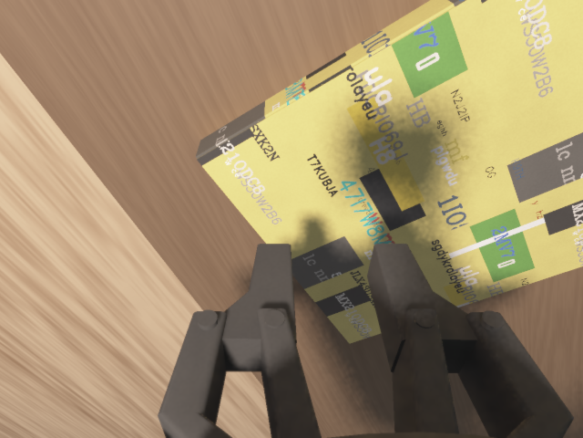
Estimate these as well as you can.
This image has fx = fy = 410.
Which sits in front relative to the camera, the surface at (175, 184) or the surface at (206, 38)?
A) the surface at (175, 184) B) the surface at (206, 38)
Answer: B
What's the z-distance of the book at (452, 151) from the camera?
A) 181 millimeters B) 89 millimeters C) 44 millimeters
Answer: A
Which lies at the greater depth: the surface at (532, 255) or the surface at (411, 161)?
A) the surface at (411, 161) B) the surface at (532, 255)
Answer: B
What depth does the camera see the surface at (553, 202) at?
A) 132 millimeters B) 199 millimeters C) 453 millimeters D) 300 millimeters
Answer: B
How far off is the surface at (380, 170) from whoever took this picture?
A) 185 millimeters B) 298 millimeters
Answer: A
Where along the depth axis is the surface at (248, 80), counting from the camera?
A) 64 millimeters B) 106 millimeters C) 175 millimeters
Answer: C
Determine the distance from the book at (452, 151) to the surface at (411, 161). Roughly is fine.
Answer: 17 millimeters
